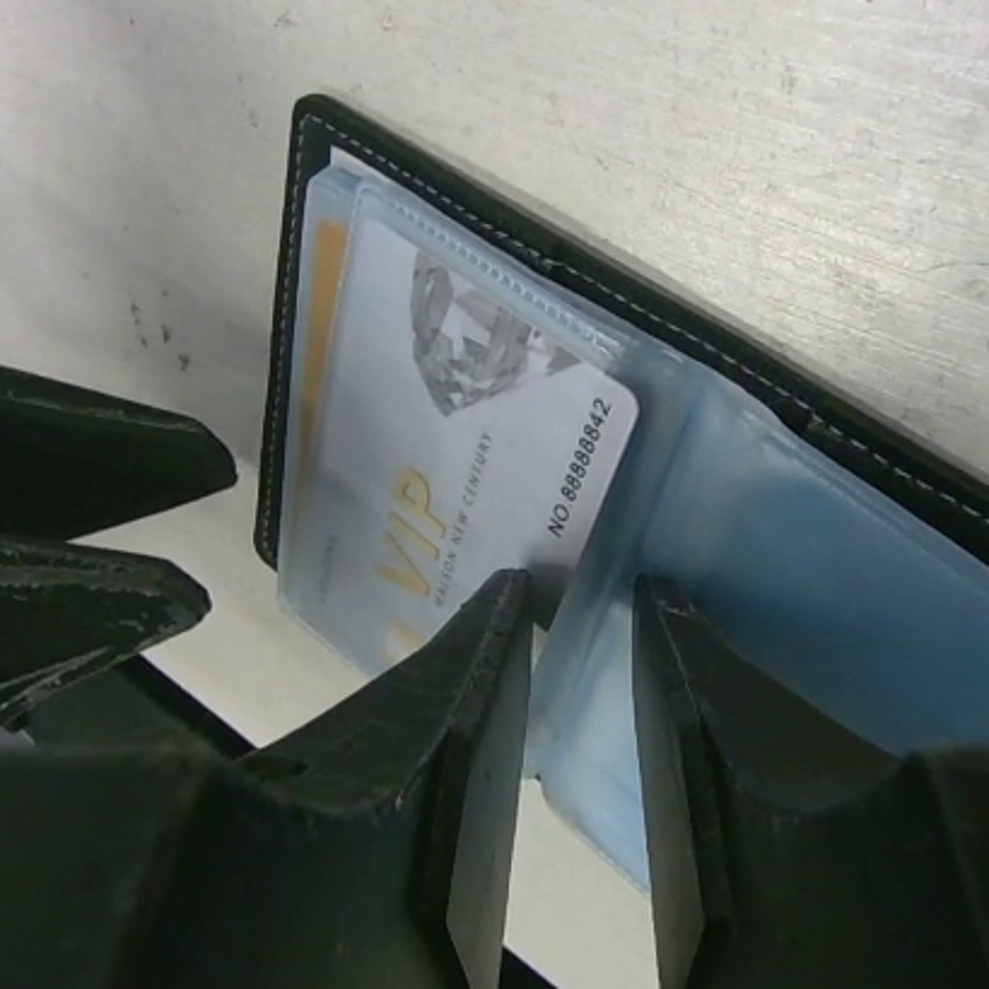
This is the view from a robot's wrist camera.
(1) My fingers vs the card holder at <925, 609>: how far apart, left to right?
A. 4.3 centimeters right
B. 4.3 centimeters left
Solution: A.
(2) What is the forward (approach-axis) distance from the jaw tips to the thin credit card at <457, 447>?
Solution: 1.7 centimeters
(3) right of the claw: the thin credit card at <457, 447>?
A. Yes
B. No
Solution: B.
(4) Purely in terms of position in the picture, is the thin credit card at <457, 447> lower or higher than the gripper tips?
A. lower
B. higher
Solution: B.
